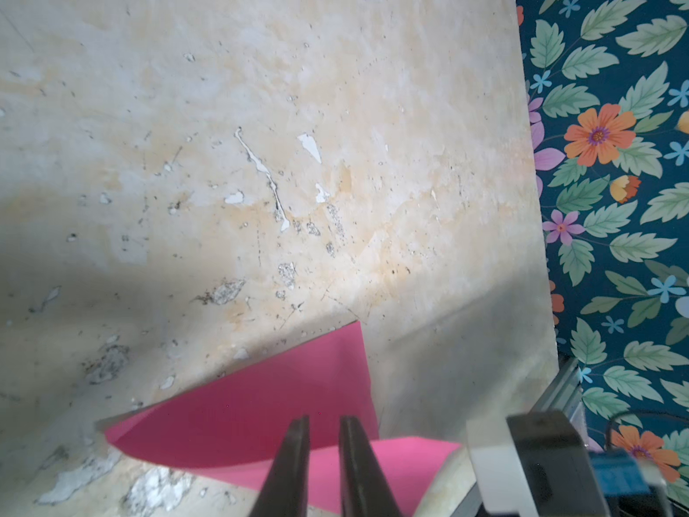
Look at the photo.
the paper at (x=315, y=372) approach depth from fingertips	7.0 centimeters
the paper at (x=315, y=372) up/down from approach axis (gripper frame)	4.8 centimeters down
